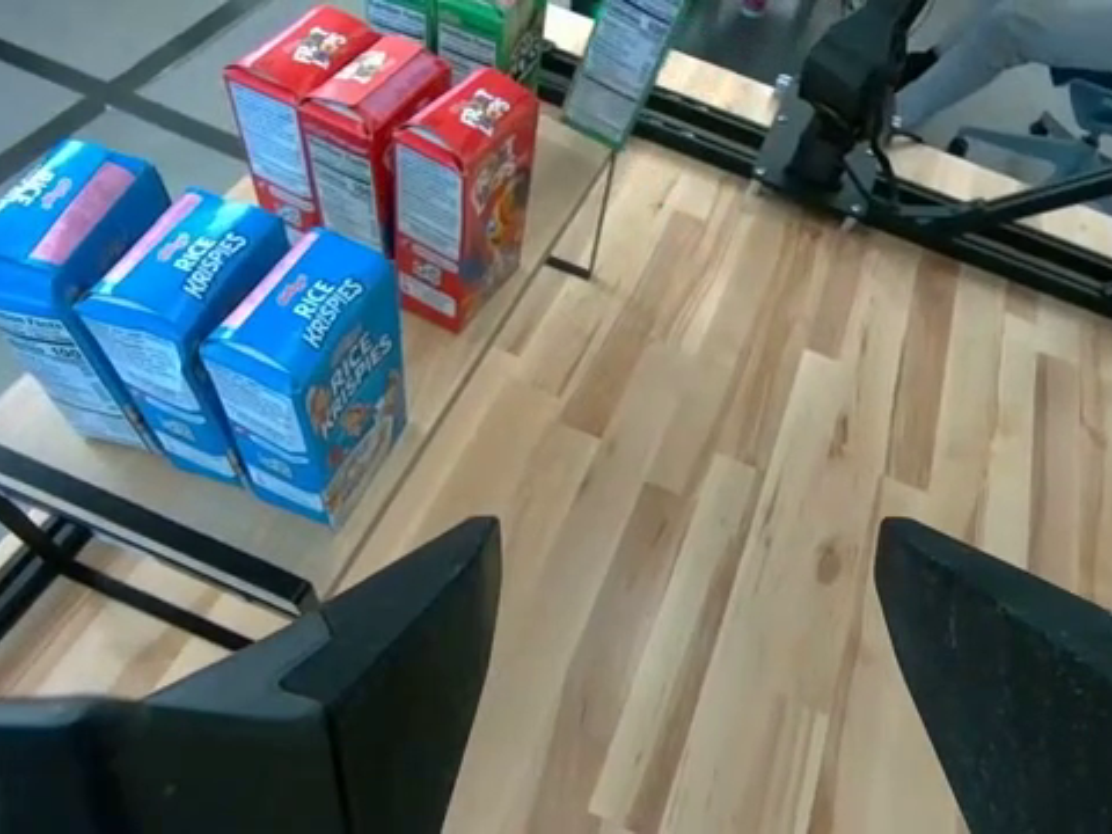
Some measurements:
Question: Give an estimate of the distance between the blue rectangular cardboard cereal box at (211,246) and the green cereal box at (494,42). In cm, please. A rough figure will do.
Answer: Approx. 22 cm

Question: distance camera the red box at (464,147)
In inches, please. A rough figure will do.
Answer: Approx. 14 in

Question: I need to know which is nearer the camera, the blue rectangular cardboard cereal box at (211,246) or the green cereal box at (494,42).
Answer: The blue rectangular cardboard cereal box

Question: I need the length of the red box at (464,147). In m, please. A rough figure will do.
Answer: Approx. 0.14 m

